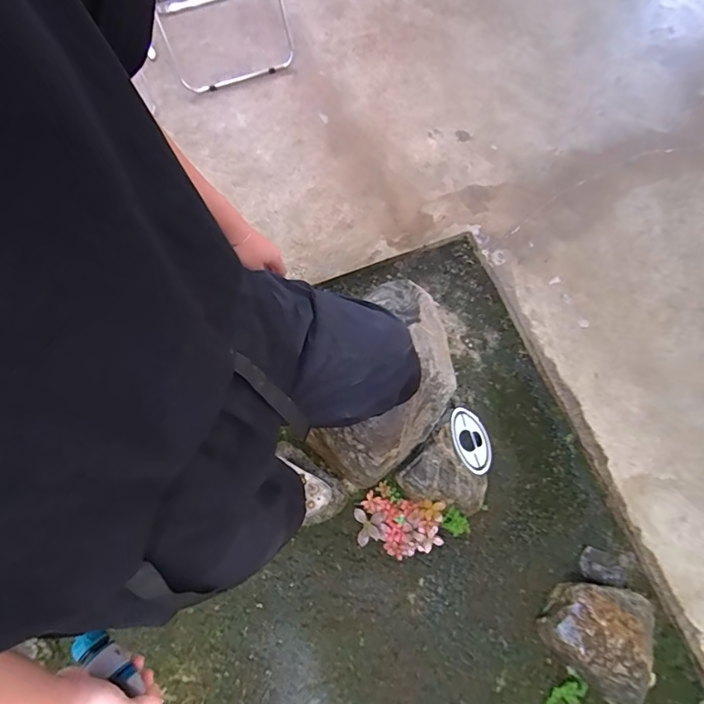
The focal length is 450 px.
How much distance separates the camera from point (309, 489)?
3.487 ft

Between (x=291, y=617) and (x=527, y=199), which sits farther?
(x=527, y=199)

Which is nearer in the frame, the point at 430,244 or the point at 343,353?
the point at 343,353

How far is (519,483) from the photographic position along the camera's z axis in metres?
1.217

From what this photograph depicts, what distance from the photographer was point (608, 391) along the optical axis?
4.129 feet

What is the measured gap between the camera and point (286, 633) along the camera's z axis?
41.93 inches

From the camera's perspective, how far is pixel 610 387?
49.83 inches

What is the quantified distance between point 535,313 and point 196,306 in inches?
49.40

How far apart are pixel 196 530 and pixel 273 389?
0.135 meters

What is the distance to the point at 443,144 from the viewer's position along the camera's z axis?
1538mm

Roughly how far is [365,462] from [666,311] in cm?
99.9

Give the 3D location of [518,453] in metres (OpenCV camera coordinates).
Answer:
(0.457, 0.278, 1.244)

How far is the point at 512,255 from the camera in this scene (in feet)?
4.552

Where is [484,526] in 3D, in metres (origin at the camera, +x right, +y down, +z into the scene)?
(0.343, 0.451, 1.169)

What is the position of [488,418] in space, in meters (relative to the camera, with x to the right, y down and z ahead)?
(0.385, 0.189, 1.279)

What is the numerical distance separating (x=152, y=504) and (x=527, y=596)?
3.654ft

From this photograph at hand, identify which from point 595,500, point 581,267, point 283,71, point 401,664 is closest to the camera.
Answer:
point 401,664

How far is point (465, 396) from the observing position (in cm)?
130.4

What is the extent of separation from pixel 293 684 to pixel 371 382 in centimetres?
80.2

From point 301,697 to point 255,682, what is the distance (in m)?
0.109

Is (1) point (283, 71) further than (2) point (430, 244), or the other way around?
(1) point (283, 71)

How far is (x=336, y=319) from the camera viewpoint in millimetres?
571

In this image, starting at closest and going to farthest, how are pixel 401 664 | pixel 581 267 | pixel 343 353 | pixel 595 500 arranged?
pixel 343 353 < pixel 401 664 < pixel 595 500 < pixel 581 267
